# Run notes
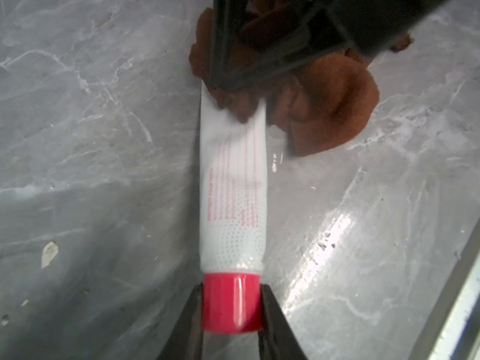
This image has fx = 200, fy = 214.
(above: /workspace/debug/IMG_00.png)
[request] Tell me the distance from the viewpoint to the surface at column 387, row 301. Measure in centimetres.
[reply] 12.3 centimetres
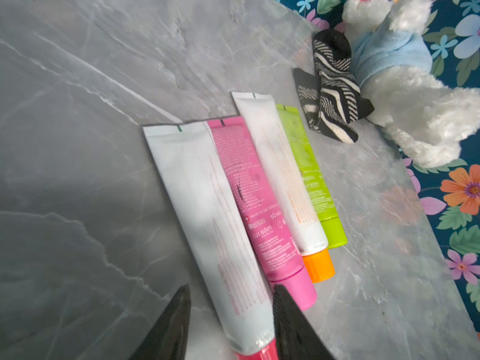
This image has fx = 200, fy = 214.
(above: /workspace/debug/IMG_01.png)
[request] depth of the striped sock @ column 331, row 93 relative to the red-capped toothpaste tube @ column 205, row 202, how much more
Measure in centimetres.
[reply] 14.6 centimetres
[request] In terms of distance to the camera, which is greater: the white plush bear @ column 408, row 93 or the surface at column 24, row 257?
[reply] the white plush bear @ column 408, row 93
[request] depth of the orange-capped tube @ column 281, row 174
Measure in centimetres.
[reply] 17.3 centimetres
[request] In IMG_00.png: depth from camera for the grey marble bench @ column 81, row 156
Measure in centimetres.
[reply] 13.4 centimetres
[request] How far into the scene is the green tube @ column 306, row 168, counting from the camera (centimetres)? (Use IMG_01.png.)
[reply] 19.5 centimetres
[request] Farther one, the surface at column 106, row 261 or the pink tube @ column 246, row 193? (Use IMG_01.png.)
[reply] the pink tube @ column 246, row 193
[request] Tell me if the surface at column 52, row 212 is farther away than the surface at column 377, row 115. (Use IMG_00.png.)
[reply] no
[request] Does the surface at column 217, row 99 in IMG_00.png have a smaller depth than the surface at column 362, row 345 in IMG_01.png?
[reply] yes
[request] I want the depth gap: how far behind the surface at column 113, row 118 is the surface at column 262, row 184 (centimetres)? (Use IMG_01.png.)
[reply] 3.1 centimetres
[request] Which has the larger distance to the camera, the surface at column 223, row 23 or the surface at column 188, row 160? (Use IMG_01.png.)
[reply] the surface at column 223, row 23
